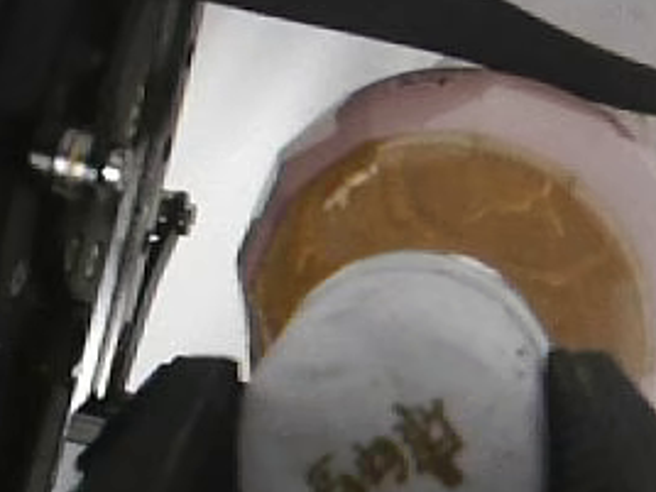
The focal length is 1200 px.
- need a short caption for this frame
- A gripper's wrist view of a white object with brownish markings in front of a pinkish round container.
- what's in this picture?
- A white rounded object with brownish markings sits between two black gripper fingers, with a pinkish round container with a brown-orange interior behind it on a white surface, and dark metal hardware on the left.
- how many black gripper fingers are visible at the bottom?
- Two black fingers are visible, one on each side.
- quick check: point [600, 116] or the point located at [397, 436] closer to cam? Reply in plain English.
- In the comparison between point [600, 116] and the point located at [397, 436], the closer to the camera is the point located at [397, 436].
